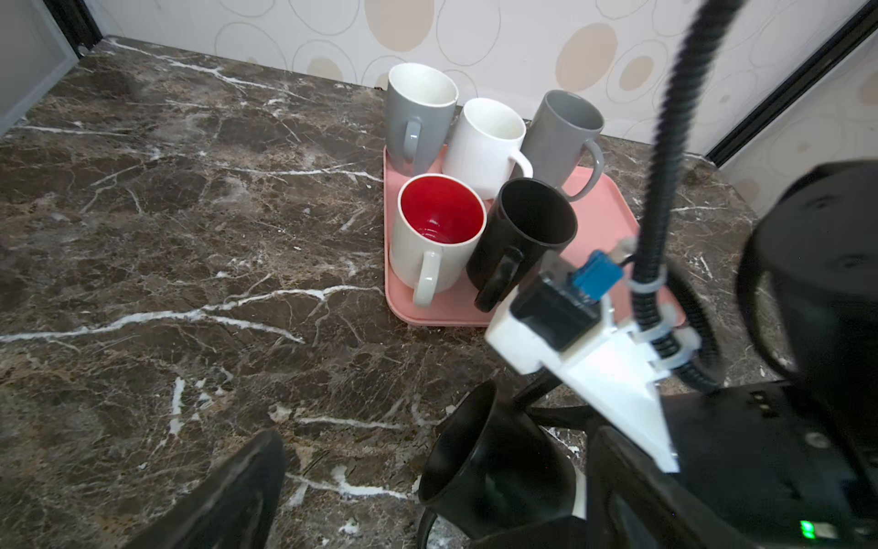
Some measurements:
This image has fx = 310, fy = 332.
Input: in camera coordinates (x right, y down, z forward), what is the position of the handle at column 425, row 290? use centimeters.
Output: (-0.8, 1.3, 25.9)
